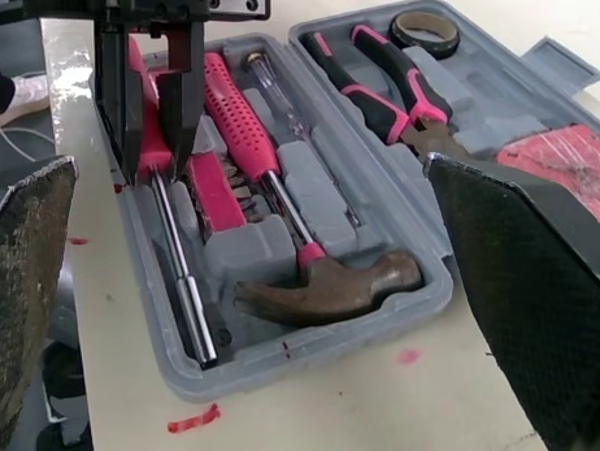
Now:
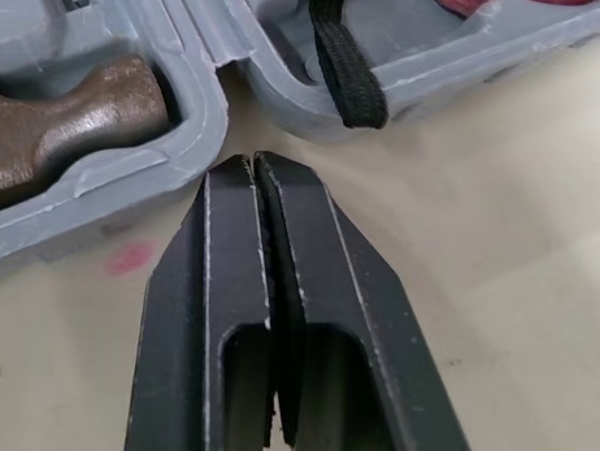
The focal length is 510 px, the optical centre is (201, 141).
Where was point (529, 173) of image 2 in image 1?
out of view
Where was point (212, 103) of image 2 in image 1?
[444, 274]
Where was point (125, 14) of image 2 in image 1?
[388, 230]
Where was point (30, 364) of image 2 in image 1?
[371, 395]
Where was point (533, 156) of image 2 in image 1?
out of view
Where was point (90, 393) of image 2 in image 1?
[403, 411]
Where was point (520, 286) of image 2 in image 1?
out of view
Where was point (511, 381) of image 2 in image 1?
out of view
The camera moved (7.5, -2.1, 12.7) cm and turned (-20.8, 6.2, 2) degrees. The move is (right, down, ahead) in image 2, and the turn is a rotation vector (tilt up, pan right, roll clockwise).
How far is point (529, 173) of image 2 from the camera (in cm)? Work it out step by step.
In image 1: out of view, so can't triangulate
Depth by eye ≈ 10.9 cm
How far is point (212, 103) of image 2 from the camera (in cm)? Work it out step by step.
In image 1: (444, 274)
Lens distortion: small
Corrected for the turn = (444, 274) rotated by (20.8, -6.2, -2) degrees = (375, 77)
Parallax in x = 375 - 212 = 163 px
Pixels from centre = 375 - 201 = 174 px
Depth = (focal length * move right - pixels from centre * move ahead) / parallax = (510 * 7.5 - 174 * 12.7) / 163 = (3825 - 2209.8) / 163 = 1615.2 / 163 = 9.9 cm
